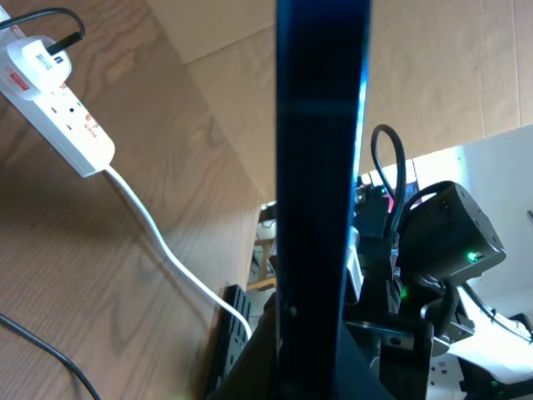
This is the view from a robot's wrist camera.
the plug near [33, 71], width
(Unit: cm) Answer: 6.4 cm
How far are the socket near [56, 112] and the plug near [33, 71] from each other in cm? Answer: 5.4 cm
